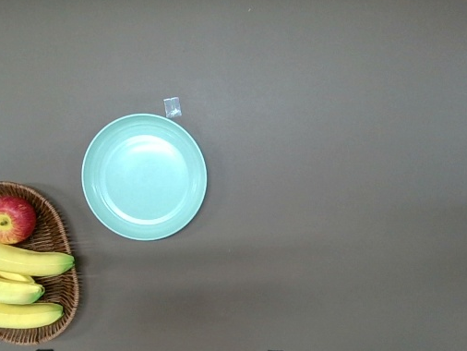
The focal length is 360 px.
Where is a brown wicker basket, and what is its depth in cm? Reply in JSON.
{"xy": [49, 236], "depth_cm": 59.7}
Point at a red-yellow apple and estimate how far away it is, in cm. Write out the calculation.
Location: (8, 216)
Endpoints: (9, 196), (9, 243)
Size in pixels = 243 − 196 = 47 px
Actual size ≈ 7.3 cm
Depth = focal length × actual size ÷ size in pixels = 360 × 7.3 ÷ 47 = 55.9 cm
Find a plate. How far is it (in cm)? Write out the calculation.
Location: (143, 168)
Endpoints: (144, 114), (144, 239)
Size in pixels = 239 − 114 = 125 px
Actual size ≈ 19.9 cm
Depth = focal length × actual size ÷ size in pixels = 360 × 19.9 ÷ 125 = 57.3 cm
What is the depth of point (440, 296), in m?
0.584
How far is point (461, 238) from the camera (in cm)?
56.8
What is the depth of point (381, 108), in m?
0.547
